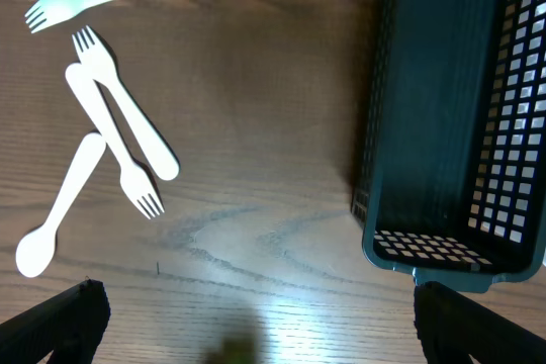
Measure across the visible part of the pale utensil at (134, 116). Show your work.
Real size ≈ 15.9 cm
Opposite edges: (78, 32), (174, 176)
Apparent size = √((174 − 78)² + (176 − 32)²) = 173 px
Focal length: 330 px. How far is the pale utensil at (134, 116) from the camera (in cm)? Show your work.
Distance from the camera = focal length × real size / apparent size = 330 × 15.9 / 173 = 30.3 cm
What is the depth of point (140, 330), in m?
0.330
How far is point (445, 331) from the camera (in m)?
0.081
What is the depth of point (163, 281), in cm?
32.5
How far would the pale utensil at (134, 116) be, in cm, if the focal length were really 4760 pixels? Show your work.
Distance from the camera = focal length × real size / apparent size = 4760 × 15.9 / 173 = 437.5 cm
